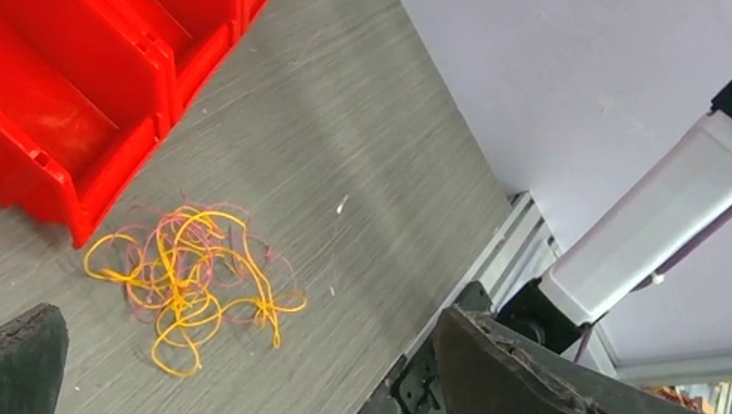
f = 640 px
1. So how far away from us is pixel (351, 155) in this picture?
~66.2 centimetres
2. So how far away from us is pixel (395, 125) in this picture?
~73.3 centimetres
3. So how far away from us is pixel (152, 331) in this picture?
~43.8 centimetres
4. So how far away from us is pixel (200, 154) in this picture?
~51.7 centimetres
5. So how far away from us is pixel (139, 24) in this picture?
~40.8 centimetres
